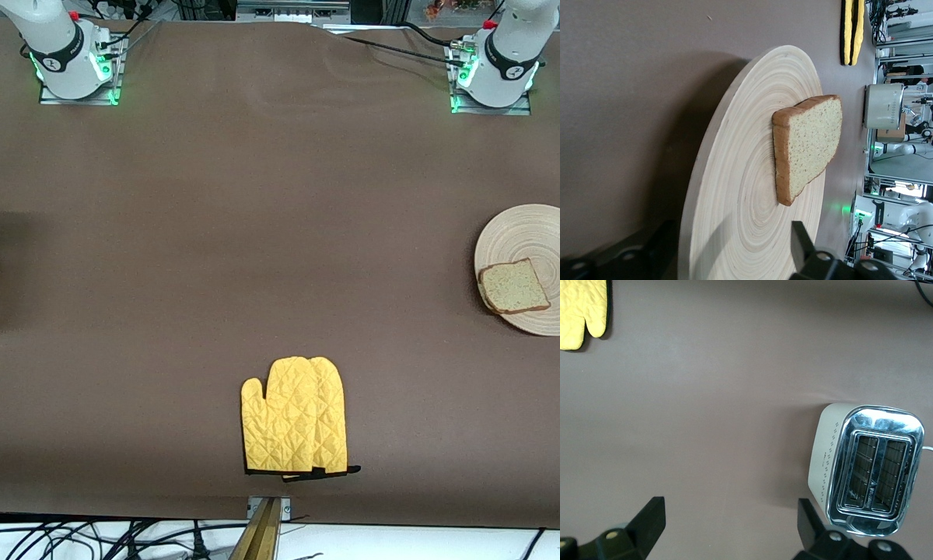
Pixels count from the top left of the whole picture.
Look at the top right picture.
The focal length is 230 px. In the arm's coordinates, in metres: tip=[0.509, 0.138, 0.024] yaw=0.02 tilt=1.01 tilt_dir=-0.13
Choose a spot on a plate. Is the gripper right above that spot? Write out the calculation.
Plate: pixel (746, 193)
Where the gripper would land: (721, 223)
Offset right in the image: about 0.047 m
Offset up in the image: about 0.003 m
Image right, in the arm's axes = (cos(yaw), sin(yaw)) = (cos(0.02), sin(0.02)) = (1.000, 0.020)
Image up, in the arm's axes = (-sin(yaw), cos(yaw)) = (-0.020, 1.000)
Move = offset right * image right + offset up * image up = 0.047 * (1.000, 0.020) + 0.003 * (-0.020, 1.000) = (0.047, 0.004) m
New position = tip + move = (0.509, 0.138) + (0.047, 0.004) = (0.556, 0.142) m
Distance to move = sqrt(0.047^2 + 0.004^2) = 0.047 m
Lined up (within 0.02 m)? 0.047 >= 0.02, so no
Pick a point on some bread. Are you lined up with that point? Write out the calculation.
Bread: pixel (810, 140)
Where the gripper would land: (721, 223)
Offset right in the image: about 0.151 m
Offset up in the image: about 0.037 m
Image right, in the arm's axes = (cos(yaw), sin(yaw)) = (cos(0.02), sin(0.02)) = (1.000, 0.020)
Image up, in the arm's axes = (-sin(yaw), cos(yaw)) = (-0.020, 1.000)
Move = offset right * image right + offset up * image up = 0.151 * (1.000, 0.020) + 0.037 * (-0.020, 1.000) = (0.150, 0.040) m
New position = tip + move = (0.509, 0.138) + (0.150, 0.040) = (0.659, 0.178) m
Distance to move = sqrt(0.150^2 + 0.040^2) = 0.155 m
Lined up (within 0.02 m)? 0.155 >= 0.02, so no
